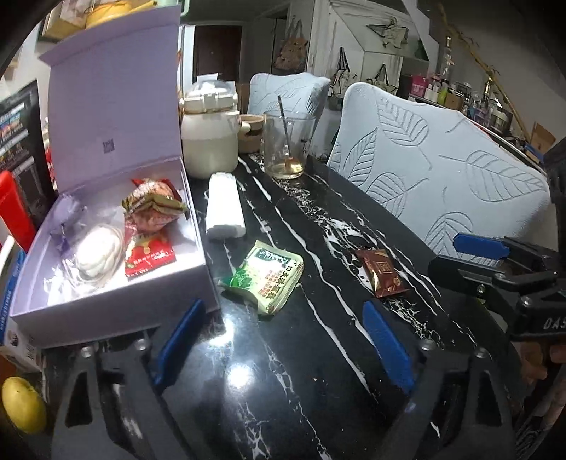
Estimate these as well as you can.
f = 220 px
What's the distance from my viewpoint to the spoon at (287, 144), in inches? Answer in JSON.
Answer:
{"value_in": 12.4}
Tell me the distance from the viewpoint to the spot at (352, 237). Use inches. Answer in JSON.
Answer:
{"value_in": 10.2}
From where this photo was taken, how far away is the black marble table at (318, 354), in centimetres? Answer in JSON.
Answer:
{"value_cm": 15.1}
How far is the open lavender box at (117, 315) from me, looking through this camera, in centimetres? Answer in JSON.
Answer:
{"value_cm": 12.3}
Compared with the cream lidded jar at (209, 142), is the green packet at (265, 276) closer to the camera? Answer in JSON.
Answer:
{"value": true}
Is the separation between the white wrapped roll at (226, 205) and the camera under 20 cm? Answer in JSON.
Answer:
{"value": false}
